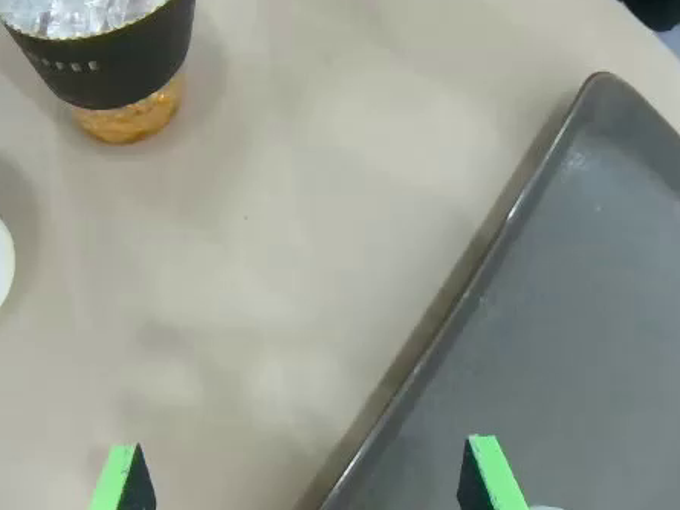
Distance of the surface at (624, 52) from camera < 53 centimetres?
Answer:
yes
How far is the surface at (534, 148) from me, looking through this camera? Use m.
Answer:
around 0.298 metres
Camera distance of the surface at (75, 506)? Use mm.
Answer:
around 211 millimetres
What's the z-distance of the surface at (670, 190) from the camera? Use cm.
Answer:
around 31.5 centimetres
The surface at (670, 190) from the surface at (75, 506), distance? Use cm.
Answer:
around 38.3 centimetres
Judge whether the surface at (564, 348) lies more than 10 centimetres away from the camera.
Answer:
yes
